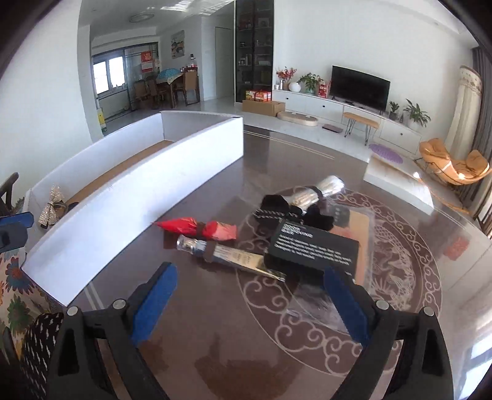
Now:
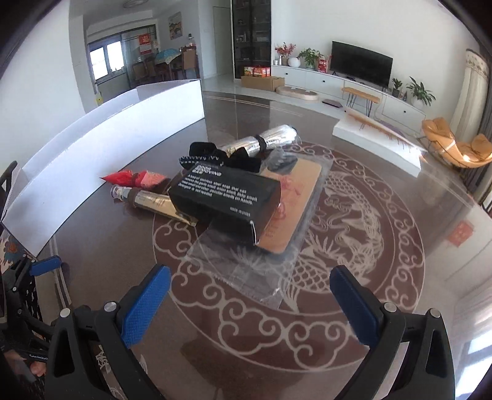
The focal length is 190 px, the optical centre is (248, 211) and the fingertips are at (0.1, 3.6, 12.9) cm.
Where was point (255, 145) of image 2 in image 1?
[315, 197]
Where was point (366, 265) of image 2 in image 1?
[407, 295]
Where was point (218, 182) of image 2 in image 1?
[313, 244]
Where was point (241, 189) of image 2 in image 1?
[336, 251]
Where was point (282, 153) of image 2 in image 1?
[334, 204]
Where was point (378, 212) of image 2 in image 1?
[409, 252]
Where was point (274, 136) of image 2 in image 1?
[328, 189]
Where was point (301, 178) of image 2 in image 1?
[358, 230]
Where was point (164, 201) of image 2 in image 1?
[249, 258]
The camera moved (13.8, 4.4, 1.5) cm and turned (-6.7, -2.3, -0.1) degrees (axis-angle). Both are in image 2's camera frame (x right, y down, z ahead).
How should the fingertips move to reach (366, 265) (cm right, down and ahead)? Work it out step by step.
In image 1: (407, 295)
Lens distortion: too large to triangulate
Estimated depth ≈ 16.0 cm
Right of the camera ≈ 12.0 cm
Down from the camera ≈ 5.5 cm
Offset = (right, down, depth) - fingertips = (12.0, 5.5, 16.0) - (0.1, 3.6, 12.9) = (11.9, 1.9, 3.1) cm
Is that point where the fingertips would close? no
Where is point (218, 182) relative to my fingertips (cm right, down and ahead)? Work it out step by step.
In image 1: (313, 244)
Lens distortion: too large to triangulate
Estimated depth ≈ 17.2 cm
Right of the camera = (x - centre x) * depth / focal length = (218 - 248) * 17.2 / 190 = -2.7 cm
Down from the camera = (y - centre y) * depth / focal length = (182 - 211) * 17.2 / 190 = -2.6 cm
Offset = (right, down, depth) - fingertips = (-2.7, -2.6, 17.2) - (0.1, 3.6, 12.9) = (-2.8, -6.2, 4.3) cm
Is that point where the fingertips would close? no
